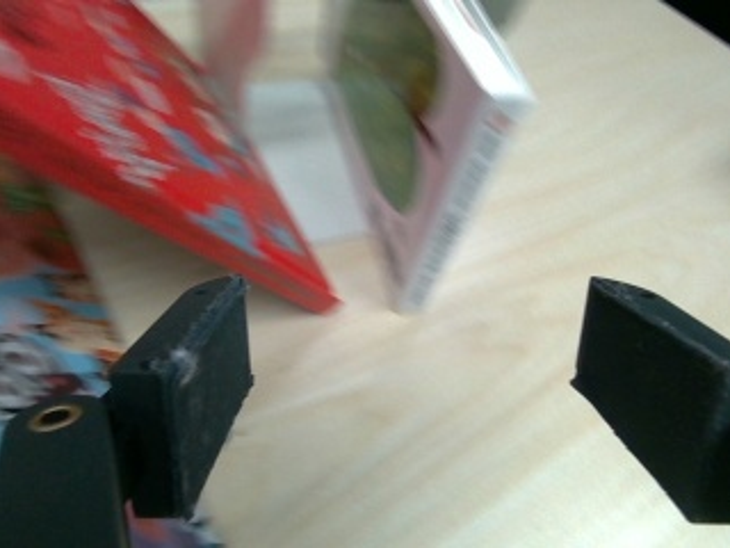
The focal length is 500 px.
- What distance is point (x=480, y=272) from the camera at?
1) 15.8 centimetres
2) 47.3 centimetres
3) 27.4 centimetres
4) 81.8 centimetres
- 3) 27.4 centimetres
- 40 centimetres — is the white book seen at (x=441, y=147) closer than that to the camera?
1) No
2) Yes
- 2) Yes
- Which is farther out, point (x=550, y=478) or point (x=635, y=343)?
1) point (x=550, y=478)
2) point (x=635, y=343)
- 1) point (x=550, y=478)
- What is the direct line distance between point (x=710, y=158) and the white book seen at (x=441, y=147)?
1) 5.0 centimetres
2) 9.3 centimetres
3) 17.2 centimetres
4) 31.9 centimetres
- 4) 31.9 centimetres
